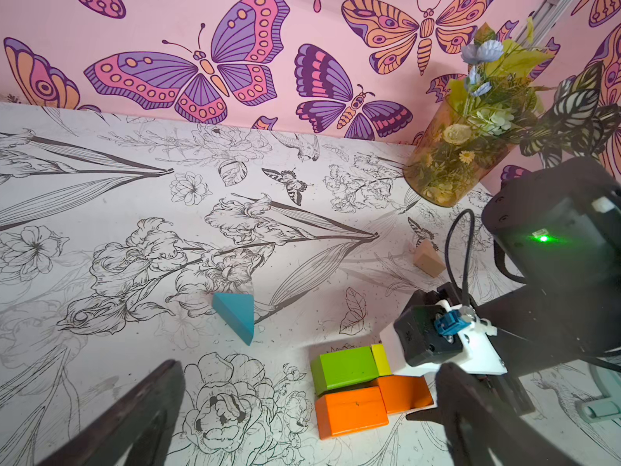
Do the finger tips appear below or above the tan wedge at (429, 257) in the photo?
below
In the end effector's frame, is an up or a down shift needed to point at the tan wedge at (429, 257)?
down
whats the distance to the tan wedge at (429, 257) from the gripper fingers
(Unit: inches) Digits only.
15
